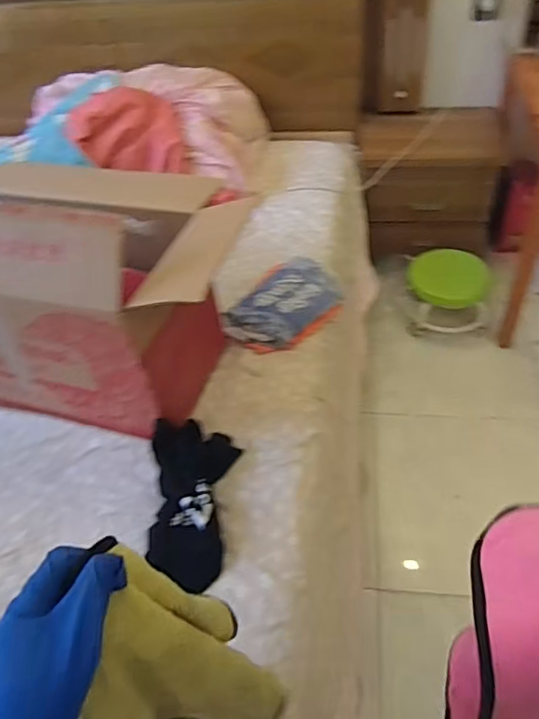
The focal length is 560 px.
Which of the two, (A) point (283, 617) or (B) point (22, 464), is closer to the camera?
(A) point (283, 617)

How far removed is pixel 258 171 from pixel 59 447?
3.640 ft

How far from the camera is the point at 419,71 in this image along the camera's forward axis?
5.615 feet

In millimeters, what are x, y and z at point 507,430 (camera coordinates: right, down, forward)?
(666, 196, 1559)

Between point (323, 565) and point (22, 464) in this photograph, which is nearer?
point (323, 565)

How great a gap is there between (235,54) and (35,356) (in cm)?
162.4

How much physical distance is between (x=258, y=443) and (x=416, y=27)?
1388mm

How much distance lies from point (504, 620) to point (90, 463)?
2.818 feet

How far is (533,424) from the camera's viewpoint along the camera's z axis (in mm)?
1544

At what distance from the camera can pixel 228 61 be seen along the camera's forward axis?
209.1 cm

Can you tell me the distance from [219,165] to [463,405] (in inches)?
39.97

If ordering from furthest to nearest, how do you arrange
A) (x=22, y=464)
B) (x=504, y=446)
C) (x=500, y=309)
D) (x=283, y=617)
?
(x=500, y=309) → (x=504, y=446) → (x=22, y=464) → (x=283, y=617)

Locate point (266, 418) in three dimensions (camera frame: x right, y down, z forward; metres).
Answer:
(-0.005, 0.114, 1.117)

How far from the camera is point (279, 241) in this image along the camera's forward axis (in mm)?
1483

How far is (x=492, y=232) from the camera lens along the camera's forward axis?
1.899 metres

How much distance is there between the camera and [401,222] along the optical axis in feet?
6.219

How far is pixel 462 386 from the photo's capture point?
5.586 feet

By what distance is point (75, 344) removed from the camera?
944mm

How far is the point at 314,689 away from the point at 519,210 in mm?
1581

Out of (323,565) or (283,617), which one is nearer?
(283,617)

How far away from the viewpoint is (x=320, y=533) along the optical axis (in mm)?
999

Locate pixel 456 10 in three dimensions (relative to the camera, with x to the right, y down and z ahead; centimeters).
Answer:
(56.6, -105.3, 158.1)

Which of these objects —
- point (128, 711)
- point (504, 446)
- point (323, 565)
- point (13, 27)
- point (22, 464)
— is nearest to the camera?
point (128, 711)
